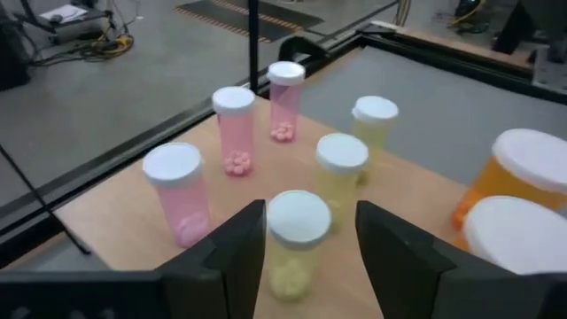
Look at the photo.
Input: Is the pointing axis of your fingers within 2.8 centimeters of the small pink bottle near (x=286, y=72)? Write 1 for yes and 0 for no.
Output: 0
Input: With depth held fixed, what translation aligns the gripper with the white cap near (x=515, y=230)? Round it.
Output: The gripper is lined up with the white cap near (x=515, y=230) once it moves 7 centimeters to the right and 0 centimeters down.
Input: What's the along-axis gap between the gripper tips and the small pink bottle near (x=286, y=72)? Round it.
Output: Ignoring sideways offset, the small pink bottle near (x=286, y=72) is ahead of the fingertips along the approach axis by 11 centimeters.
